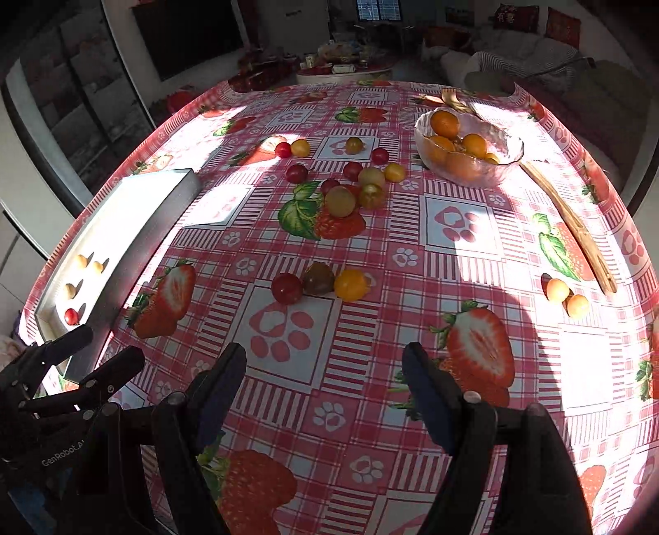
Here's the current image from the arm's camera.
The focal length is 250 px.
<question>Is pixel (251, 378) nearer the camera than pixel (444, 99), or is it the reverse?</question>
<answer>pixel (251, 378)</answer>
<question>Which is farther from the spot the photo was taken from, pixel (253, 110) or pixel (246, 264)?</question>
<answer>pixel (253, 110)</answer>
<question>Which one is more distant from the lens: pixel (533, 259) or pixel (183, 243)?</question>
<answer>pixel (183, 243)</answer>
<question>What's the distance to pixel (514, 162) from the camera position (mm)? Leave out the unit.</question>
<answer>164</answer>
